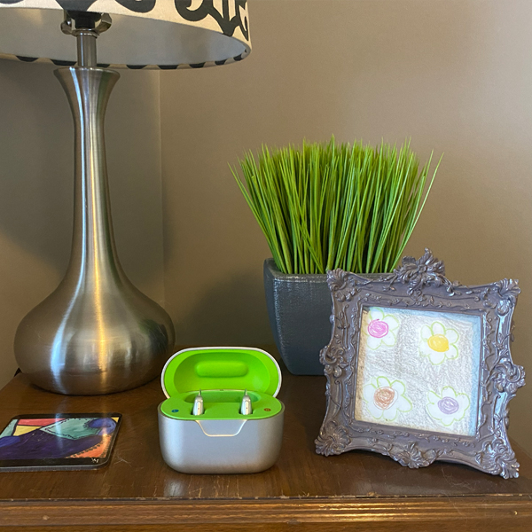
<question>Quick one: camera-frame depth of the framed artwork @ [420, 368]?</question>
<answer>58.6 cm</answer>
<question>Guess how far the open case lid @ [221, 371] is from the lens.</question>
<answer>63.5 cm</answer>
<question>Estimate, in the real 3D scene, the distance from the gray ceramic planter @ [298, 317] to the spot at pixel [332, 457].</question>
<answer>15.5 cm</answer>
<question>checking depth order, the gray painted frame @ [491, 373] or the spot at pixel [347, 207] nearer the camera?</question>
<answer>the gray painted frame @ [491, 373]</answer>
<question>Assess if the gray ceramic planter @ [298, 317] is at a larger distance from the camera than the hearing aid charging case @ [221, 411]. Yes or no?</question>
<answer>yes</answer>
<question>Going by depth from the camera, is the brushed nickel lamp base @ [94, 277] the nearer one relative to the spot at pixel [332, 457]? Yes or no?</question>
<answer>no</answer>
